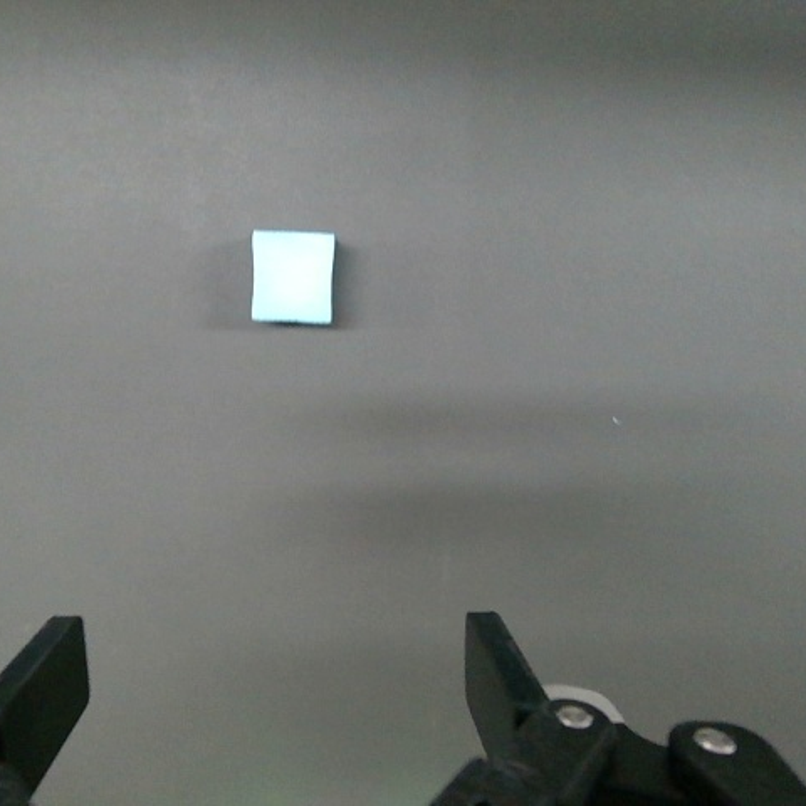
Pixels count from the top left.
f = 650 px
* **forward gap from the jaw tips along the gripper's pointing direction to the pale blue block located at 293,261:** 30.8 cm
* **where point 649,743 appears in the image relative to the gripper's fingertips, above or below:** below
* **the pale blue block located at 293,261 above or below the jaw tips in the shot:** above
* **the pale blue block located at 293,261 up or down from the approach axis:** up
